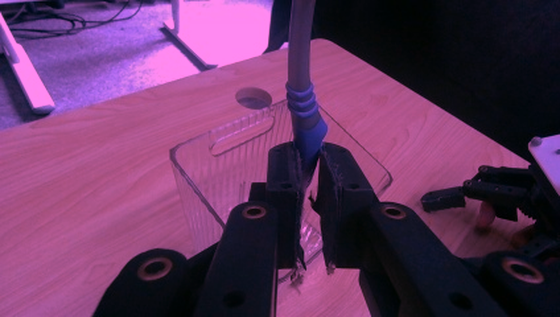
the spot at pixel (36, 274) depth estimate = 8.1 inches
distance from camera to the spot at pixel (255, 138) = 8.0 inches
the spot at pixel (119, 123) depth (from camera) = 12.5 inches
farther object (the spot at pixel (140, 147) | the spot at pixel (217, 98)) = the spot at pixel (217, 98)
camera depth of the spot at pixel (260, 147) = 8.5 inches
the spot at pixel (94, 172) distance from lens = 10.6 inches
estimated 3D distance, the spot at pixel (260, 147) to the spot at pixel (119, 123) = 7.7 inches
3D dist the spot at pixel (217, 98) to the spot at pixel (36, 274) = 10.0 inches
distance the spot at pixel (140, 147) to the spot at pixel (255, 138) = 6.3 inches
